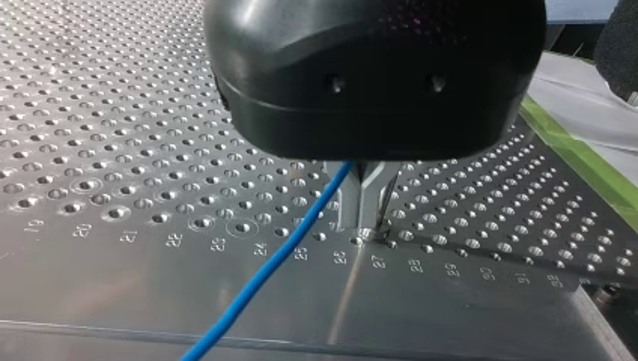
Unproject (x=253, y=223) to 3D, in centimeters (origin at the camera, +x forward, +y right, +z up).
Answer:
(23.7, -3.7, -1.5)

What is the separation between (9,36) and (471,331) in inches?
16.20

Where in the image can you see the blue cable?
(264,276)

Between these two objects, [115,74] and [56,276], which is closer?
[56,276]

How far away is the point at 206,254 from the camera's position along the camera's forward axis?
0.21 metres

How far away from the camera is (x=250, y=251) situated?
218 millimetres

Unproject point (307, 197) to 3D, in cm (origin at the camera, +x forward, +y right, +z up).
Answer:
(26.7, -1.0, -0.2)

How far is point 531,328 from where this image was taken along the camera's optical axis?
21.5cm

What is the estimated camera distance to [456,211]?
0.29 meters

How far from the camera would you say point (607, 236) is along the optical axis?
0.984 feet

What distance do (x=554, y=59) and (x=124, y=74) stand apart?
709mm

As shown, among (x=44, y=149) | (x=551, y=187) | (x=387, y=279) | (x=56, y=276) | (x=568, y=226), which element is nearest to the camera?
(x=56, y=276)

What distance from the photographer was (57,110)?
0.954 ft

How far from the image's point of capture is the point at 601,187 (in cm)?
36.4

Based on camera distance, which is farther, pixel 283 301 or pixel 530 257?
pixel 530 257

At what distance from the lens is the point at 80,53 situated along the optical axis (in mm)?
375

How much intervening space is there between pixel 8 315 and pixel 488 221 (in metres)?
0.25

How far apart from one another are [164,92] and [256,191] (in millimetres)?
142
